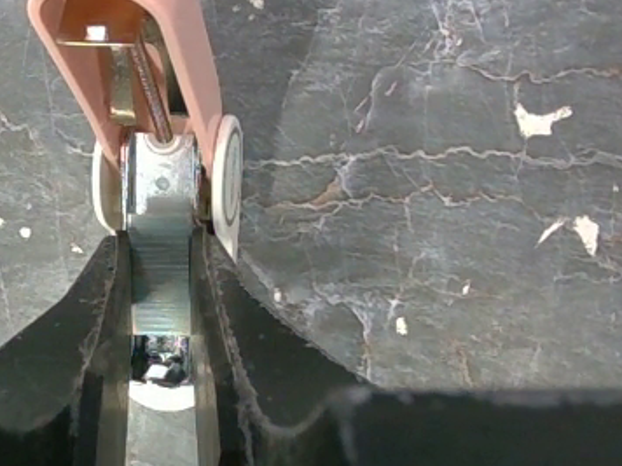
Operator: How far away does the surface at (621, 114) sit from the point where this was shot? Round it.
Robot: From where the picture was taken, the surface at (621, 114) is about 0.17 m away.
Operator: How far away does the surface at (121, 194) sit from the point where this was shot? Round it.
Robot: From where the picture was taken, the surface at (121, 194) is about 0.15 m away.
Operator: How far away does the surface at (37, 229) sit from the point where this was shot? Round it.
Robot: From where the picture was taken, the surface at (37, 229) is about 0.17 m away.
